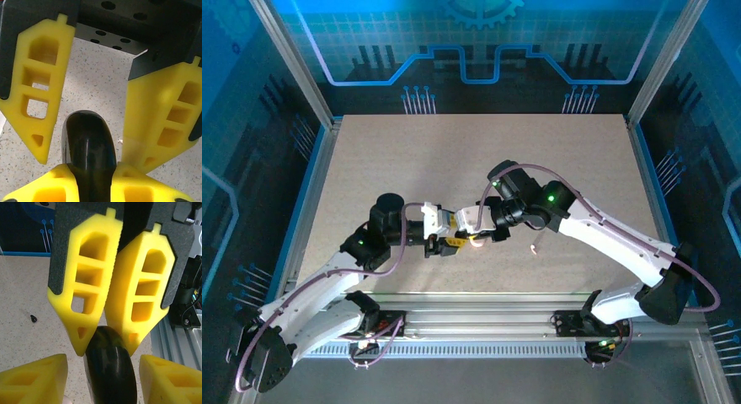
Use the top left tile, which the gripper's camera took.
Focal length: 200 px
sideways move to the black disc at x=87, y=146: Left by 0.3cm
